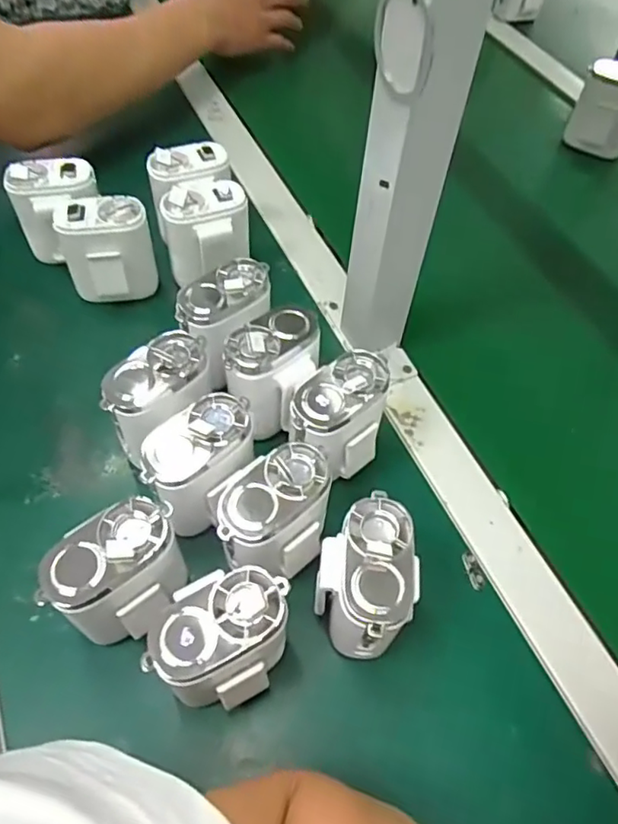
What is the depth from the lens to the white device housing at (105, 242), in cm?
47.8
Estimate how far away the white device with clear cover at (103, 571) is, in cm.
33.2
